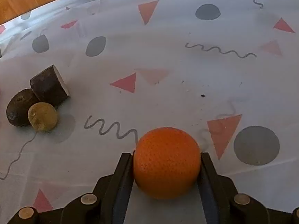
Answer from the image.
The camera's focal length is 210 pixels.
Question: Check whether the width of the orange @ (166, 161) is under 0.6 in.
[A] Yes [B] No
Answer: B

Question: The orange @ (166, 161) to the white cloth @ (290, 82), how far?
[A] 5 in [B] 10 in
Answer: A

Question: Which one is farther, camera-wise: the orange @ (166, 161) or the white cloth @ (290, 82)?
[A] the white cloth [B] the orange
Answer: A

